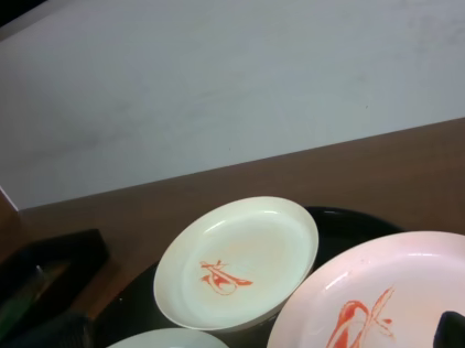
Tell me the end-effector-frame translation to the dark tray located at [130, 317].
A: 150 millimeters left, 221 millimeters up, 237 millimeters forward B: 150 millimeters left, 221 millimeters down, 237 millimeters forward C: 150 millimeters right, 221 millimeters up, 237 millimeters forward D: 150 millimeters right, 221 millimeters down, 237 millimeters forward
B
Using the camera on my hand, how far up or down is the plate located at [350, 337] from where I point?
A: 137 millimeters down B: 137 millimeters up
A
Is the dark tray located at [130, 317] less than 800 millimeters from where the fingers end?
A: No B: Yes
B
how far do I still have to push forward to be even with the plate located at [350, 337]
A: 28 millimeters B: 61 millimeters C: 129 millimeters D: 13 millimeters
C
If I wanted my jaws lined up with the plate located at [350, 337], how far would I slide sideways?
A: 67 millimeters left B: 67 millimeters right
B
